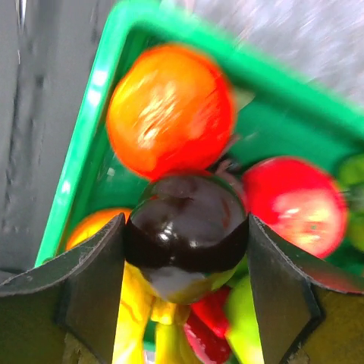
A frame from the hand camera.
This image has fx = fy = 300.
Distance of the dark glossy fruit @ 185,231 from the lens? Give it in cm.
12.4 centimeters
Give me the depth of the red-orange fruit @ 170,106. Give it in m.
0.153 meters
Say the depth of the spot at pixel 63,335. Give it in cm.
7.0 centimeters
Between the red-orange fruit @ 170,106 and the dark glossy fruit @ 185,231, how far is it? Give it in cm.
6.7 centimeters
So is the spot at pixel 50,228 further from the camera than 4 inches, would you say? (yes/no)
Yes
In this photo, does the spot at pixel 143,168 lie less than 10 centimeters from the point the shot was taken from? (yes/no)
No
